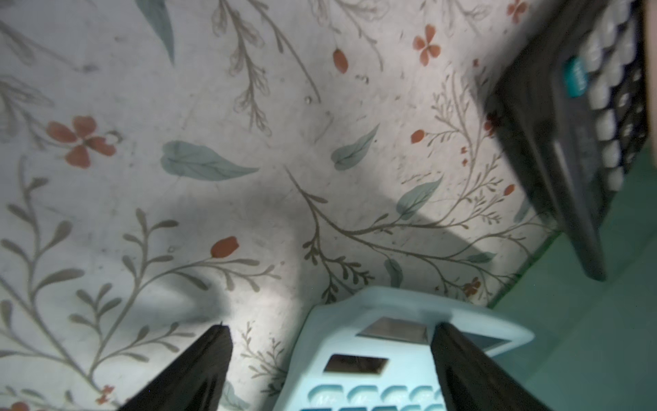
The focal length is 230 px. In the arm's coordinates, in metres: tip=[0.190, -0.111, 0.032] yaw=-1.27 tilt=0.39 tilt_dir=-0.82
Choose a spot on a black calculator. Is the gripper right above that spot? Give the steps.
Black calculator: pixel (571, 89)
Where the gripper would land: (327, 335)
Gap right in the picture ≈ 0.116 m
Gap up in the picture ≈ 0.092 m
Picture right, in the arm's axes = (cos(yaw), sin(yaw)) = (cos(-1.27), sin(-1.27)) = (0.296, -0.955)
Picture up, in the arm's axes = (-sin(yaw), cos(yaw)) = (0.955, 0.296)
Move = gap right × picture right + gap up × picture up = 0.116 × (0.296, -0.955) + 0.092 × (0.955, 0.296) = (0.122, -0.084) m
Goal = tip + move = (0.190, -0.111) + (0.122, -0.084) = (0.312, -0.195) m
Distance to move = √(0.122² + (-0.084)²) = 0.148 m
Lined up (within 0.02 m)? 0.148 ≥ 0.02, so no
